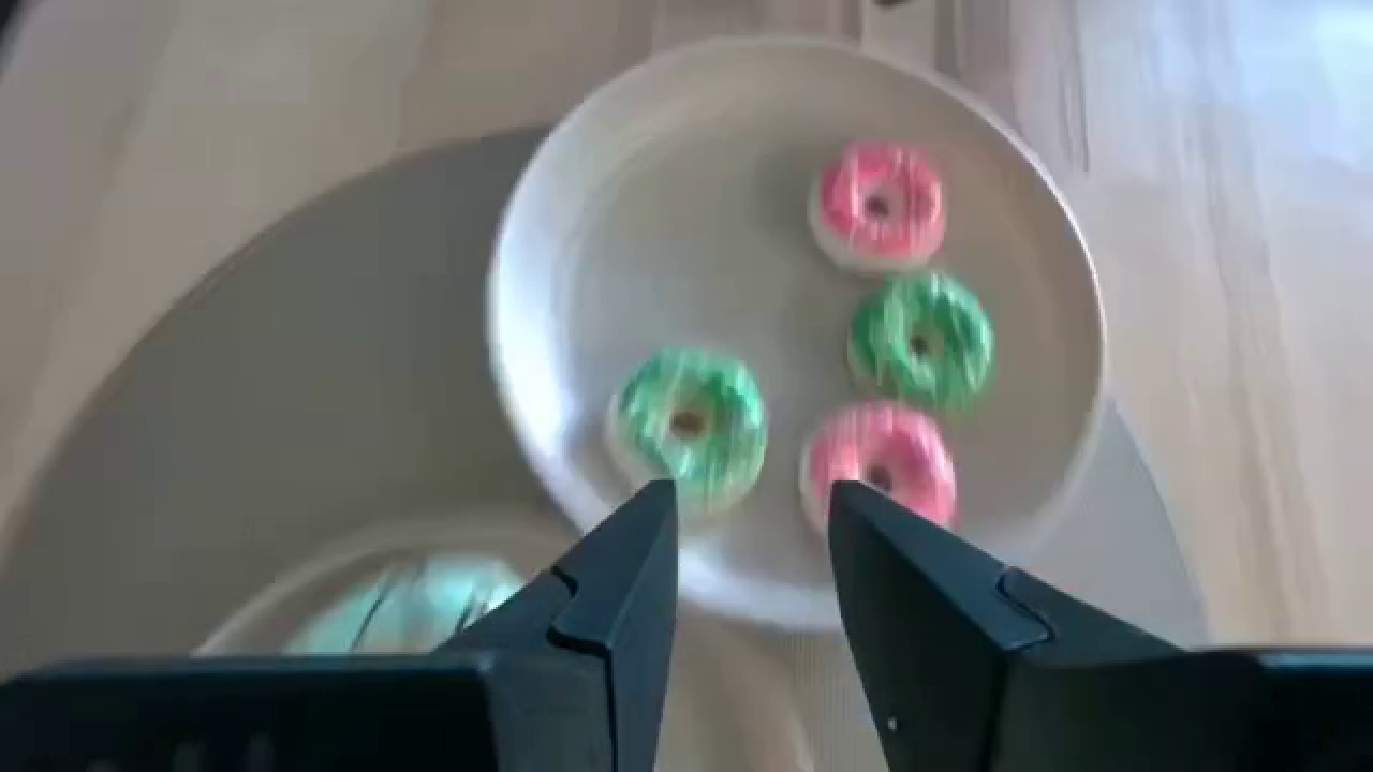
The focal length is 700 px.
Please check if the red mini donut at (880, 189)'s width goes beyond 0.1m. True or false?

false

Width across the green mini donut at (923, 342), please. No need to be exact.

0.04m

